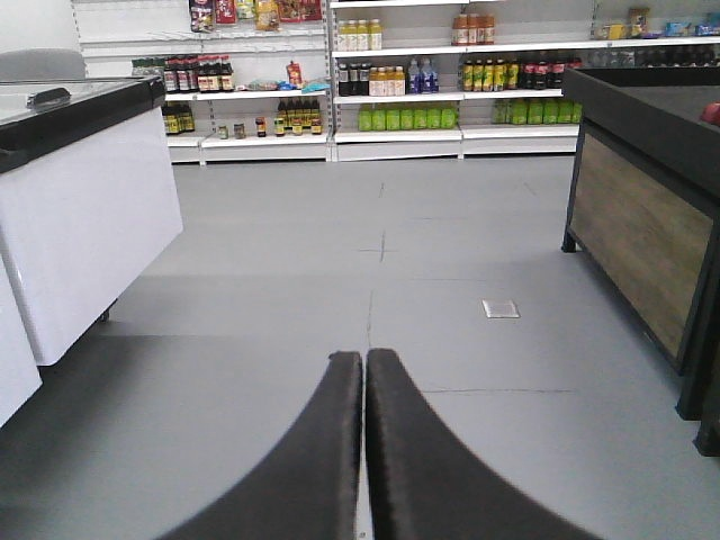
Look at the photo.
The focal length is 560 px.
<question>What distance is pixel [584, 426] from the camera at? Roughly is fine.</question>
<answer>About 1.5 meters.</answer>
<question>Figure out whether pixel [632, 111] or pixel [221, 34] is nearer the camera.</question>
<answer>Pixel [632, 111].</answer>
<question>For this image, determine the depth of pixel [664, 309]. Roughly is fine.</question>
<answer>About 1.6 meters.</answer>
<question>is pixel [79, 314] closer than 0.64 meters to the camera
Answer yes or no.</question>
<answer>No.</answer>
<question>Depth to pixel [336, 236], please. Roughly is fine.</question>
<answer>About 2.7 meters.</answer>
